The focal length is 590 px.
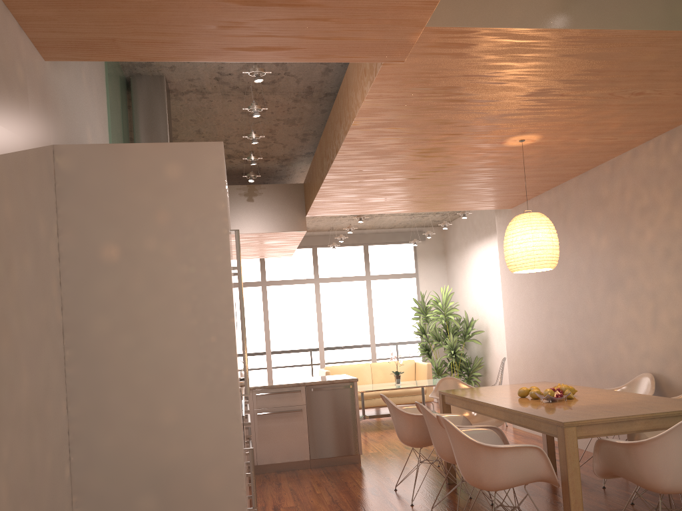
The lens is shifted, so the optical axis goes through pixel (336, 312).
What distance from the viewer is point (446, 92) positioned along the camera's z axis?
11.7 ft

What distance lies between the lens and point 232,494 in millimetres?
2577

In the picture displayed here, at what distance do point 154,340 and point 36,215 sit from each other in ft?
2.24

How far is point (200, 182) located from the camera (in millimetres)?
2619

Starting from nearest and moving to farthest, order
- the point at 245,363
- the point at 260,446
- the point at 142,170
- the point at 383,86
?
the point at 142,170 < the point at 245,363 < the point at 383,86 < the point at 260,446

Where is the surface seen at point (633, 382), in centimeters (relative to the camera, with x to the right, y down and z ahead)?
(259, 61, 513)

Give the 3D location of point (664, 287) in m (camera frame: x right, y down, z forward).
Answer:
(2.67, -0.21, 4.79)

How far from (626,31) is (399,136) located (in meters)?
1.68

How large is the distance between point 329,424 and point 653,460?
359 cm

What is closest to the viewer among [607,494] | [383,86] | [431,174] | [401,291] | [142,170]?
[142,170]

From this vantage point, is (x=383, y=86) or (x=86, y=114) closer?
(x=86, y=114)

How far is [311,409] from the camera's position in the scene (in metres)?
6.14

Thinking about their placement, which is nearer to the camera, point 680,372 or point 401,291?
point 680,372

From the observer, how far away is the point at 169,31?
2.33 meters

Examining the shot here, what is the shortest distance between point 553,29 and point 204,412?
8.11ft

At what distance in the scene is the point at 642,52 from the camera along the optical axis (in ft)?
10.5

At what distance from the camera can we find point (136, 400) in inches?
99.7

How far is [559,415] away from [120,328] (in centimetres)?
247

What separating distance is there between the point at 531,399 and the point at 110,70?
363cm

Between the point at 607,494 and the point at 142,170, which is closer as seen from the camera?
the point at 142,170

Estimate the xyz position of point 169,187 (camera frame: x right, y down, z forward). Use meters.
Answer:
(-0.74, -0.55, 2.60)

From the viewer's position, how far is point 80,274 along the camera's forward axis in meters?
2.52

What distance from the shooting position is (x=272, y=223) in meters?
6.89
